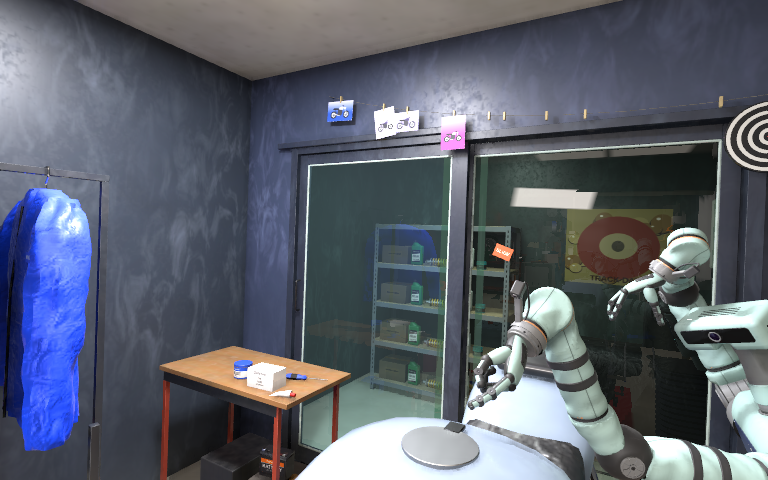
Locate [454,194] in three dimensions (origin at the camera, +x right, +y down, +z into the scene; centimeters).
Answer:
(34.7, -22.4, 202.1)

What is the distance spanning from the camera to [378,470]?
1.593ft

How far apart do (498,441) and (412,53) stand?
2.00 meters

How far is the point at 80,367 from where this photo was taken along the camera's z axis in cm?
189.4

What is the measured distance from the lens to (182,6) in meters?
1.84

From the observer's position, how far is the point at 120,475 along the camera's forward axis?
2067mm

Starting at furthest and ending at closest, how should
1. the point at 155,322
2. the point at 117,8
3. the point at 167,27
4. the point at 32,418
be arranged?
the point at 155,322 > the point at 167,27 > the point at 117,8 > the point at 32,418

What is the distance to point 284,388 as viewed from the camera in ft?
5.82

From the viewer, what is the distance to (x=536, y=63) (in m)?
1.83

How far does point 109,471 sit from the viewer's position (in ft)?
6.63

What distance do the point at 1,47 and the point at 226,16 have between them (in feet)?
2.86

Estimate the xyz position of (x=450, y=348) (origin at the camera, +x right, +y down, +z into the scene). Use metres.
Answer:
(0.328, 0.534, 2.022)

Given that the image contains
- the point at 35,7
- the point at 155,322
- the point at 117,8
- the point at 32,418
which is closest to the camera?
the point at 32,418

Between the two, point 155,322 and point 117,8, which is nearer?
point 117,8

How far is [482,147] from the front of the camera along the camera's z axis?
200.3 cm

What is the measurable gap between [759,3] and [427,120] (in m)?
1.30

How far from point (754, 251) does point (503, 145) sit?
1.02m

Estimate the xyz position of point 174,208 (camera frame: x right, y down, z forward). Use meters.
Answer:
(-1.158, -0.174, 2.268)

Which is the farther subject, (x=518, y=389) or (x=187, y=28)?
(x=187, y=28)

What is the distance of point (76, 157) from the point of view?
1849mm

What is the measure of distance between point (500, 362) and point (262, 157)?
234.6 cm

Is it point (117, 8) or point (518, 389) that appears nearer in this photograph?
point (518, 389)

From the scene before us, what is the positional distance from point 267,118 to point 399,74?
3.141ft
